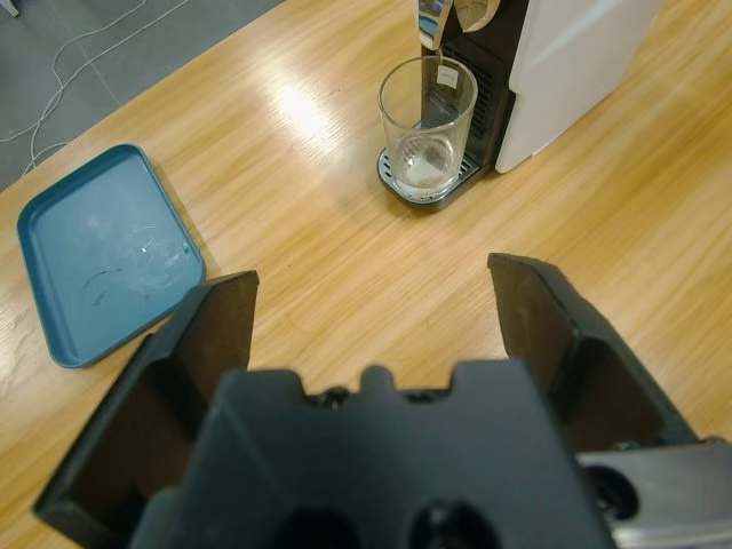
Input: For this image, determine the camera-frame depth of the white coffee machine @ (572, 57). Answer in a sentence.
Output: Its depth is about 252mm.
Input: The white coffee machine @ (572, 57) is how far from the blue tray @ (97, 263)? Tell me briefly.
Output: Approximately 481mm.
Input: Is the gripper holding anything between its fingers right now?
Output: No, it's empty
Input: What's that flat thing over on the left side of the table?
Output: A blue tray
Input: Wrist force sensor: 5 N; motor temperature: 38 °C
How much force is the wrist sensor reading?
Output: 5 N
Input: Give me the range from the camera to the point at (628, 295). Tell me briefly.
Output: Roughly 291mm.
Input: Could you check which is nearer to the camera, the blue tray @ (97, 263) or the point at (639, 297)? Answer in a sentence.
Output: I'd say the point at (639, 297).
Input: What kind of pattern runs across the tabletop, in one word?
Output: Woodgrain
